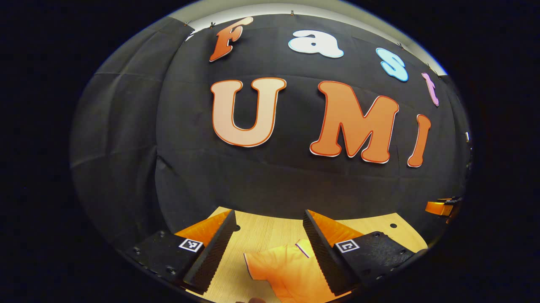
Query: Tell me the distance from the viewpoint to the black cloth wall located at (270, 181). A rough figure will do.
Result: It's about 54cm away.
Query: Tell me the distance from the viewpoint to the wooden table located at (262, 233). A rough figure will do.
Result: It's about 48cm away.
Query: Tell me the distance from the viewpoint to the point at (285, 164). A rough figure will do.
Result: It's about 50cm away.
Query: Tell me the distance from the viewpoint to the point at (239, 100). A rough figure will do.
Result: It's about 48cm away.
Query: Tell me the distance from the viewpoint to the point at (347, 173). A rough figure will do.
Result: It's about 45cm away.
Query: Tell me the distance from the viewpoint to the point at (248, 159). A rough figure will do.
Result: It's about 53cm away.
